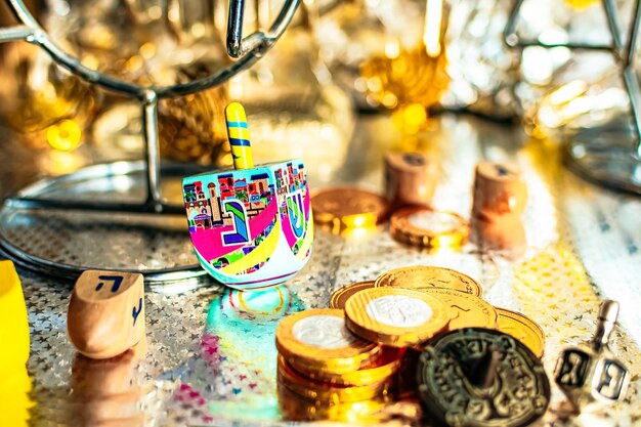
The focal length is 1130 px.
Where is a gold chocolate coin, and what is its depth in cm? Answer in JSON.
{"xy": [326, 388], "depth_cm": 32.0}
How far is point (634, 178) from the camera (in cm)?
50.3
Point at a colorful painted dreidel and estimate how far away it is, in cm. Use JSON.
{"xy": [250, 215], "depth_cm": 35.4}
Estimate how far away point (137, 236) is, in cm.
43.1
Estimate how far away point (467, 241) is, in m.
0.430
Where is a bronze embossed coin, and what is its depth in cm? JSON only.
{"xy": [428, 279], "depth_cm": 38.1}
